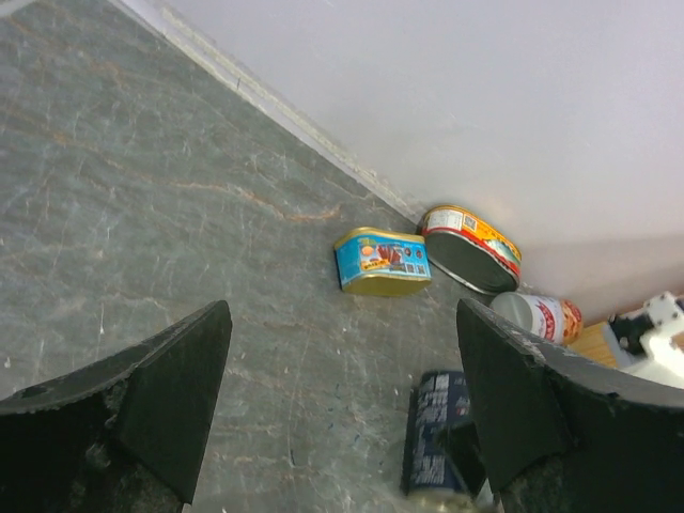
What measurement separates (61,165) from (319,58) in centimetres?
26.2

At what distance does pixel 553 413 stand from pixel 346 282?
33.2 cm

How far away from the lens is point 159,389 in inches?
3.62

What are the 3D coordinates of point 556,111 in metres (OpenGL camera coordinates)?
(0.202, 0.140, -0.403)

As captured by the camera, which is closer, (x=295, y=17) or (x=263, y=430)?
(x=263, y=430)

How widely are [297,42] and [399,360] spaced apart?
13.61 inches

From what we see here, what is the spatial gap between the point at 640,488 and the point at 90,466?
0.086 meters

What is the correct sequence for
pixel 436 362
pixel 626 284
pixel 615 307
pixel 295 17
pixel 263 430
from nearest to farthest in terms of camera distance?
1. pixel 263 430
2. pixel 295 17
3. pixel 436 362
4. pixel 626 284
5. pixel 615 307

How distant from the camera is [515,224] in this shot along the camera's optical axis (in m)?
0.510

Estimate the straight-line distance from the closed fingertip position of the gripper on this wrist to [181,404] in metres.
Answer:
0.063

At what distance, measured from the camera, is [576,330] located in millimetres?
543

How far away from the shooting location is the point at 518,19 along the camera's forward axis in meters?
0.358

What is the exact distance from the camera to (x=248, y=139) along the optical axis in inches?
17.67

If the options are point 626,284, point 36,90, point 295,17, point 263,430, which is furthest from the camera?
point 626,284

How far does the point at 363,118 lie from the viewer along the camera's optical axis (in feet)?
1.530

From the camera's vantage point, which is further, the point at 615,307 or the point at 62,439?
the point at 615,307

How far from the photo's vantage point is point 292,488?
0.314 m

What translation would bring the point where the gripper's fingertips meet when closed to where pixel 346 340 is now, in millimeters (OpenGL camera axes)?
(1, -62, -254)

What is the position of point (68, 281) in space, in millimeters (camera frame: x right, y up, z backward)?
(-198, -18, -293)

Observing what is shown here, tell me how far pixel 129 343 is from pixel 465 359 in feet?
0.830

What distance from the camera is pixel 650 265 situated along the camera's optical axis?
0.505m

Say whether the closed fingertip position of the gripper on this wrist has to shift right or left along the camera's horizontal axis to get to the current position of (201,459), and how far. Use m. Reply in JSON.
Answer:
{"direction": "left", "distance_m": 0.040}

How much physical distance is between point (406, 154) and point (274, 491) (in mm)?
362

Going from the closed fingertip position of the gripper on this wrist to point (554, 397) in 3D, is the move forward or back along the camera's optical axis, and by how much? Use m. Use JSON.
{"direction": "back", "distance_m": 0.069}

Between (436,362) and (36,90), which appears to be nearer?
(36,90)

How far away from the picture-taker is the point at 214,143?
0.420 meters

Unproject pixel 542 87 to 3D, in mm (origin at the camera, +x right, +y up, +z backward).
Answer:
(183, 159, -390)
